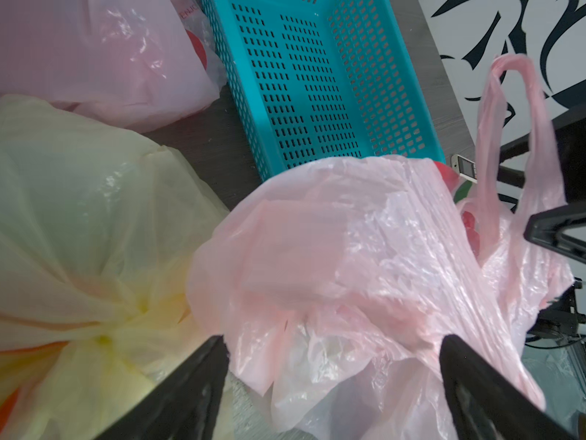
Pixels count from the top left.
measured fingertip distance to the loose handle @ (x=489, y=125):
0.175m
